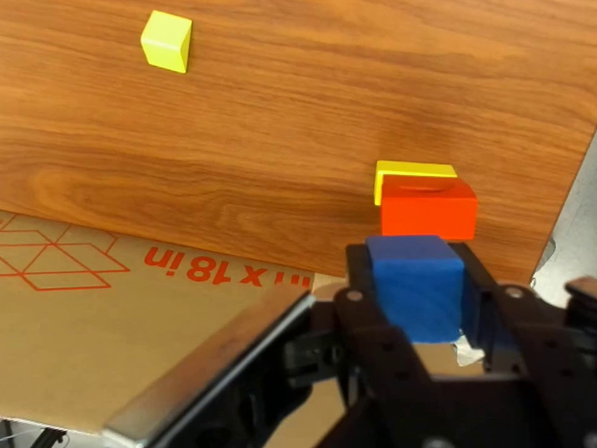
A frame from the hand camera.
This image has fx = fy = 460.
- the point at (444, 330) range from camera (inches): 6.0
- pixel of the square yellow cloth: Square yellow cloth not visible
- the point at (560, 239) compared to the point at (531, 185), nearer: point at (531, 185)
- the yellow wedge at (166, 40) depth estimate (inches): 13.6
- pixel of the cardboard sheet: (31, 348)
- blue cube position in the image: (417, 302)
